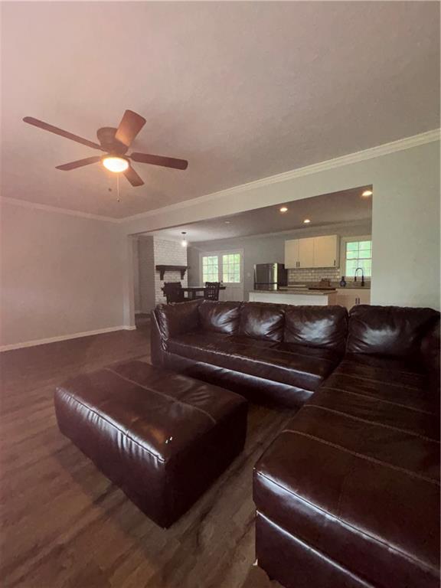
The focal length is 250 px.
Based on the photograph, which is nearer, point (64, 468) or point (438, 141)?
point (64, 468)

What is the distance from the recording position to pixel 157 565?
3.33ft

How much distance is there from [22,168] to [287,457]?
384 centimetres

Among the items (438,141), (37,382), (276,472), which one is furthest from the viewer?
(37,382)

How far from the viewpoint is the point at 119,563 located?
102 centimetres

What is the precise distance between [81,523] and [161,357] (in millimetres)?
1792

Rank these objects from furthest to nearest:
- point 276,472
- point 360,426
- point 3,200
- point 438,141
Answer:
point 3,200
point 438,141
point 360,426
point 276,472

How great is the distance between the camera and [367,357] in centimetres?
204

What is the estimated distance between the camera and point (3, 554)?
3.44 ft

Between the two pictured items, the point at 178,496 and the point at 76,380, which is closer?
the point at 178,496

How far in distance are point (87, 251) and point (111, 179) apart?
7.29 feet

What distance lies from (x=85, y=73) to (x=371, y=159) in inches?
105

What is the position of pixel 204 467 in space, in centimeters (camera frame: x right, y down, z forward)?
(-8, 92, 129)

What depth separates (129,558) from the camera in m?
1.04

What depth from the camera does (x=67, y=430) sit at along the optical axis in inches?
66.2

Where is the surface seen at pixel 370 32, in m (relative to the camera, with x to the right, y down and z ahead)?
(0.80, -1.39, 1.31)

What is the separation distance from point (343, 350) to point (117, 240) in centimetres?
495

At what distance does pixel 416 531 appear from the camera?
66 cm

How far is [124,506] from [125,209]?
4509 millimetres

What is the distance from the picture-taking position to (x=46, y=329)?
4.45 m

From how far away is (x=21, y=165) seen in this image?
111 inches

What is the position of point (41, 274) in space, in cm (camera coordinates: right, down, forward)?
(-318, -35, 436)

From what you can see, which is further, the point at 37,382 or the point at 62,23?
the point at 37,382
